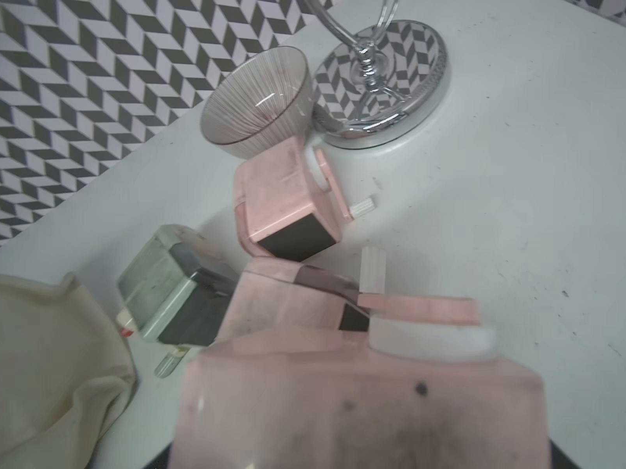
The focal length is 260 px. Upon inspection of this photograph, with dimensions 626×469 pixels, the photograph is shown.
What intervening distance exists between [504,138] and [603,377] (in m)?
0.162

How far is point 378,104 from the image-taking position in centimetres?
24.5

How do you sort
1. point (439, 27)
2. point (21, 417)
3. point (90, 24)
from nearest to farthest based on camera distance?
point (21, 417), point (439, 27), point (90, 24)

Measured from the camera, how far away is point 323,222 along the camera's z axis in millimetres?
187

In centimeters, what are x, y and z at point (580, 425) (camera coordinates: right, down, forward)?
(13.2, 8.8, 11.9)

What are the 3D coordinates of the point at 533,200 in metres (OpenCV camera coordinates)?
(0.154, -0.022, 0.173)

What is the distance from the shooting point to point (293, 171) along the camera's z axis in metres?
0.189

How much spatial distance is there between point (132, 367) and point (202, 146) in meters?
0.252

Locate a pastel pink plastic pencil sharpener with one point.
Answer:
(359, 397)

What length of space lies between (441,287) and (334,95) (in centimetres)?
20.2

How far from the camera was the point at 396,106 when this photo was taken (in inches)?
9.18

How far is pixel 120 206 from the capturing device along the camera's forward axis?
384mm

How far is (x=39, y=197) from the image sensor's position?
46.2 centimetres

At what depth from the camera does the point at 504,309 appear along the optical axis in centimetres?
15.2

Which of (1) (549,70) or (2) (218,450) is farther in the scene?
(1) (549,70)

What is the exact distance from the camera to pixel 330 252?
216 mm

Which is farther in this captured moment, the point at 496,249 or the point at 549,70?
the point at 549,70

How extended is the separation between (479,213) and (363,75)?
0.172 m
